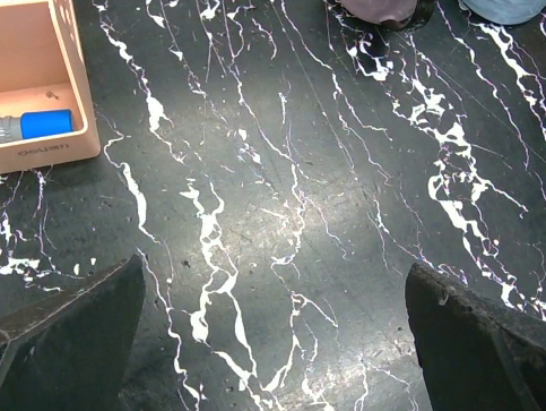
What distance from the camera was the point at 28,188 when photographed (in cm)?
31.0

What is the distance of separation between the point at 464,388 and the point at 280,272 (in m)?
0.228

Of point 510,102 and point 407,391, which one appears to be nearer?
point 407,391

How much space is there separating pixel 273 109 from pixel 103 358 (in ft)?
0.888

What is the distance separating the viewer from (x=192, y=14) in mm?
366

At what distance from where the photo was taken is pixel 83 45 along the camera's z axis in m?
0.344

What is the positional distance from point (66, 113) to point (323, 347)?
0.239 meters

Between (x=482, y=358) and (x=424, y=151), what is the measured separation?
29.9cm

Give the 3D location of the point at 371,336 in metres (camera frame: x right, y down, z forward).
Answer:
(0.072, 0.096, 0.322)

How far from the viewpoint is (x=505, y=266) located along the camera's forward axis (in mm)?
354

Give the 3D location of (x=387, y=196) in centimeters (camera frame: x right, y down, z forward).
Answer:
(9.1, -0.7, 35.2)

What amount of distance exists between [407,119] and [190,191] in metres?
0.190

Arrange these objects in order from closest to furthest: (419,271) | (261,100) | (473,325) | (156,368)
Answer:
(473,325) < (419,271) < (156,368) < (261,100)

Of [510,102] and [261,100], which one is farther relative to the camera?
[510,102]

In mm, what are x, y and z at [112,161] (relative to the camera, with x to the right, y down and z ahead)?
(-117, -32, 324)

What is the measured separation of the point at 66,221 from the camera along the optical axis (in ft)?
1.012

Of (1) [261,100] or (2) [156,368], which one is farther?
(1) [261,100]

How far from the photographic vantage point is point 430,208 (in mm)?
356

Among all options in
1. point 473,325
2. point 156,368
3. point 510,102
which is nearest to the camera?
point 473,325

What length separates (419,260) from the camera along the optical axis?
1.126 ft

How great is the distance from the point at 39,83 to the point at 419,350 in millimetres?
315

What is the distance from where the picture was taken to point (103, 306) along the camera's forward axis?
0.116 m

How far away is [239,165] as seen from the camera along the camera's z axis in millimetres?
339
